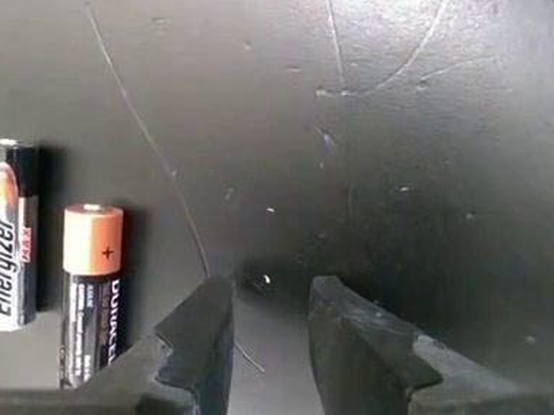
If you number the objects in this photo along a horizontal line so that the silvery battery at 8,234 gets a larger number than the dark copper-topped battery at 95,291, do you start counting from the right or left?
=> Right.
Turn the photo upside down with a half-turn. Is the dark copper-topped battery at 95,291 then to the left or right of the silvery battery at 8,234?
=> Left.
